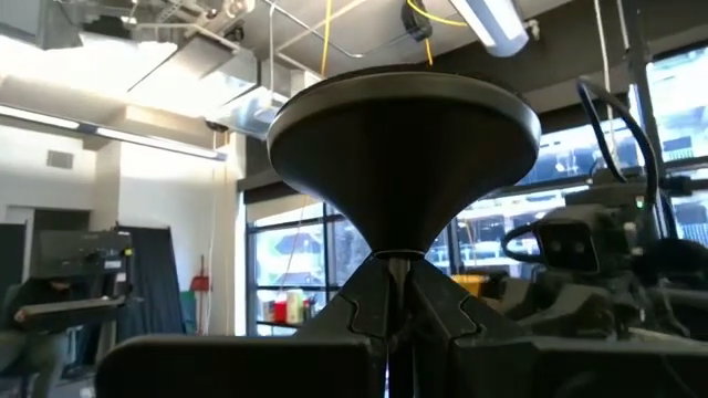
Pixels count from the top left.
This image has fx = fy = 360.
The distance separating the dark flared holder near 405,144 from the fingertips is 40 millimeters.
